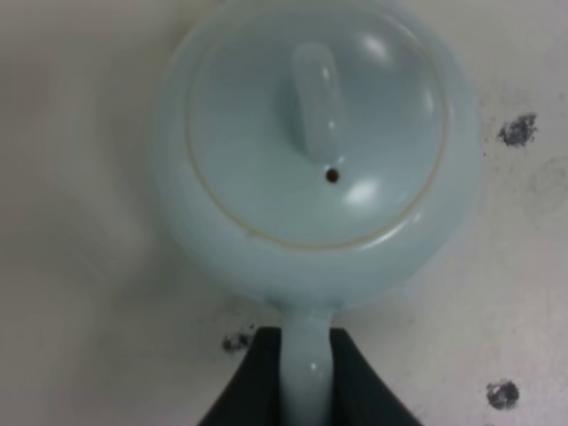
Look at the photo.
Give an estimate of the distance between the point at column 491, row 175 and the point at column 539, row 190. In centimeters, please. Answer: Roughly 1.5cm.
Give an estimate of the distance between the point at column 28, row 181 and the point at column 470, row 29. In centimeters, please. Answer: Roughly 15.3cm.
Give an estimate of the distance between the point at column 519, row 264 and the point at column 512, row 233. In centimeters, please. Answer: Roughly 1.0cm.
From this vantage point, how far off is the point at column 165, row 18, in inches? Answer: Looks like 7.1in.
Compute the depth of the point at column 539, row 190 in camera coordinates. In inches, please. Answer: I'd say 6.7in.
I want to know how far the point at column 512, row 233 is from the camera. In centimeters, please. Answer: I'd say 17.1cm.
